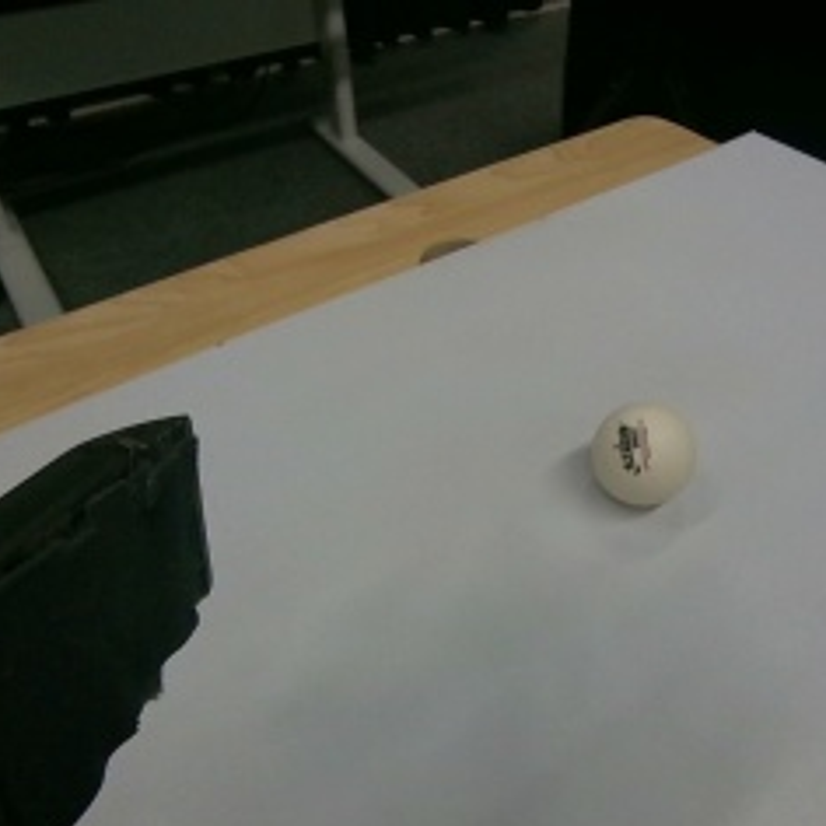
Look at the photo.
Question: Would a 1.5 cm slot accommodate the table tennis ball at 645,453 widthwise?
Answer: nope

